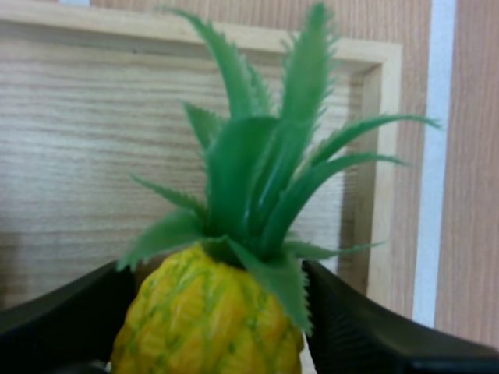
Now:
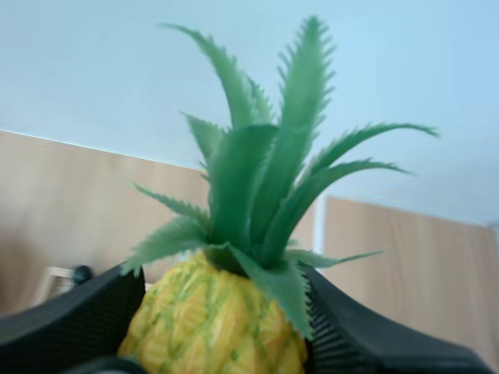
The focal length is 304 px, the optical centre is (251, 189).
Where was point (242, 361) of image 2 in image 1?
moved
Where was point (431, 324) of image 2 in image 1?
out of view
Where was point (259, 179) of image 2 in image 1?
moved
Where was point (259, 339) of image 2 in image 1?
moved
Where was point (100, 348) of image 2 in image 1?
on the gripper
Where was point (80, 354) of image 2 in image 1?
on the gripper
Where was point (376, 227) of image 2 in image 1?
out of view
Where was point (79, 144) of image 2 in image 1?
out of view
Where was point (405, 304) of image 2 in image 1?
out of view
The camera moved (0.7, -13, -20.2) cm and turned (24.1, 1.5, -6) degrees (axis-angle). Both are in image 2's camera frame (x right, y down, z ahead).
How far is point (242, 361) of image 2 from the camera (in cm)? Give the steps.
Match in image 1: it moved, so can't triangulate
Depth ≈ 7.5 cm
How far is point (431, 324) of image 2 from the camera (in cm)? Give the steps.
Match in image 1: out of view, so can't triangulate
Depth ≈ 37.2 cm
